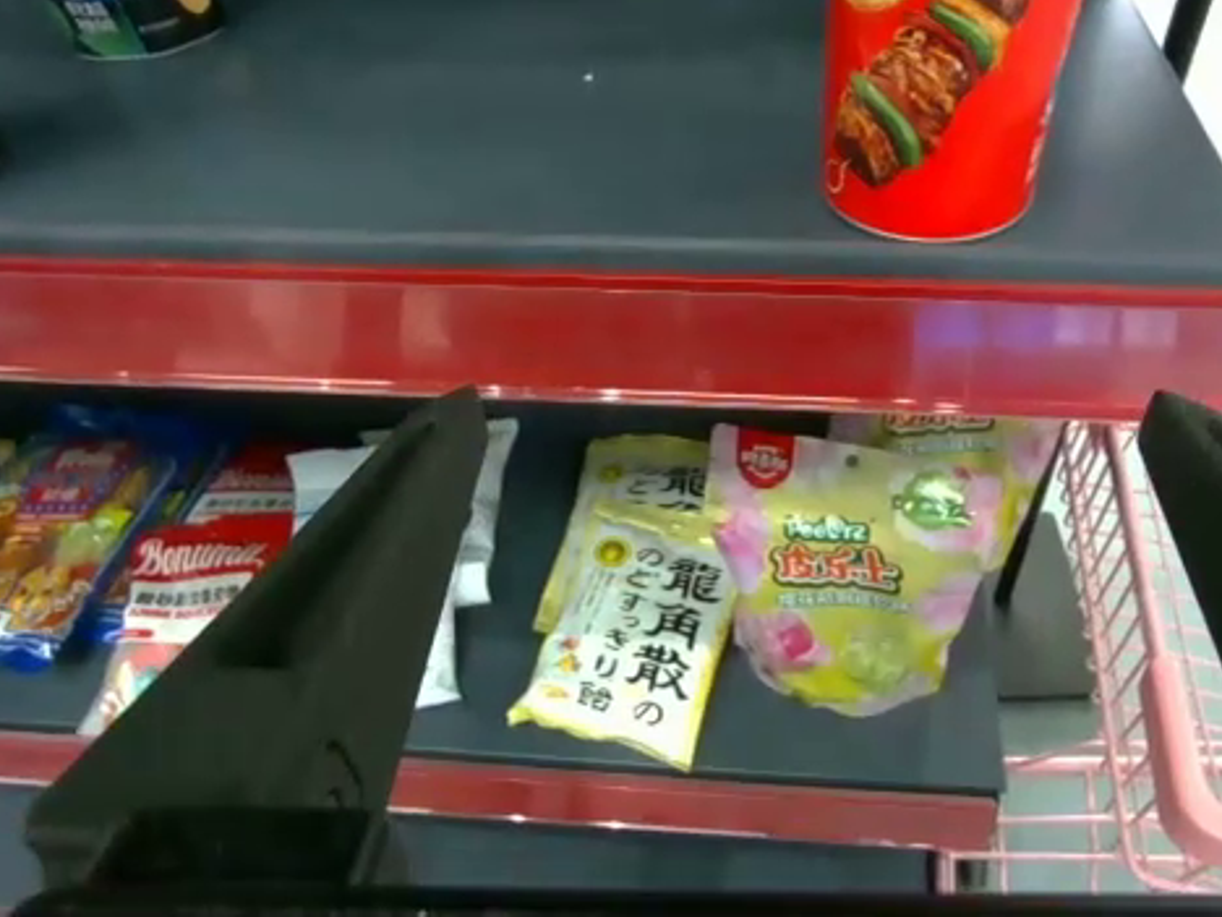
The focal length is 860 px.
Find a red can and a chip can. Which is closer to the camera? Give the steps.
Red can: pixel (946, 43), depth ≈ 20.7 cm
Chip can: pixel (134, 16), depth ≈ 35.2 cm
Comparison: 20.7 < 35.2
Closer to the camera: red can
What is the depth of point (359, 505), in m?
0.10
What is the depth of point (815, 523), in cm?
50.9
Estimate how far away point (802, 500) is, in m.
0.51
